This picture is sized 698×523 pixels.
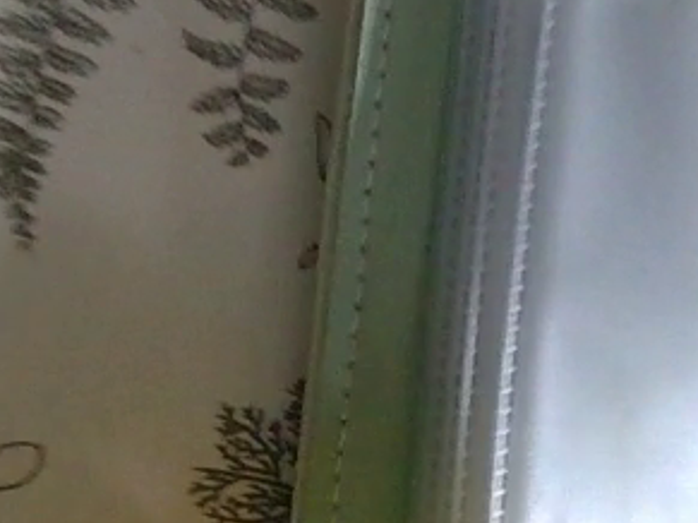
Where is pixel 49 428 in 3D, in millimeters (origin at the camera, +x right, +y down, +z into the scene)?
(-29, 16, 92)

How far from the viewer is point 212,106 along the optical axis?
9.7cm

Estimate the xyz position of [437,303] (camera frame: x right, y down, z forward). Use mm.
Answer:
(10, 5, 105)

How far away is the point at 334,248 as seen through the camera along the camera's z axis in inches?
4.01

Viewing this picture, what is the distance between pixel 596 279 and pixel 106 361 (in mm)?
54

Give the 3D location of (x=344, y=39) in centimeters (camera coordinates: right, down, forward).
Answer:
(0.0, -2.4, 10.2)

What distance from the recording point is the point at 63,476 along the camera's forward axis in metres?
0.092

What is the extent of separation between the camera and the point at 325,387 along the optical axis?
101 millimetres

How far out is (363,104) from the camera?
0.337 ft

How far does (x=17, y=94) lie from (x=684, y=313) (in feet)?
0.254

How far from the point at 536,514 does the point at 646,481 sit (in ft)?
0.050

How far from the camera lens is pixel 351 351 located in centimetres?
10.2

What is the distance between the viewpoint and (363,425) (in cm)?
10.3

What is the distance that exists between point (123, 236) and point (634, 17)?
62 mm

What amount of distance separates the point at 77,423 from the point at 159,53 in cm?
3.7

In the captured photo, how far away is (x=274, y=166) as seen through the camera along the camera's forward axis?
0.099 meters

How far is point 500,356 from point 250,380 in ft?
0.090

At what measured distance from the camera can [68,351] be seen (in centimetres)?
9.2
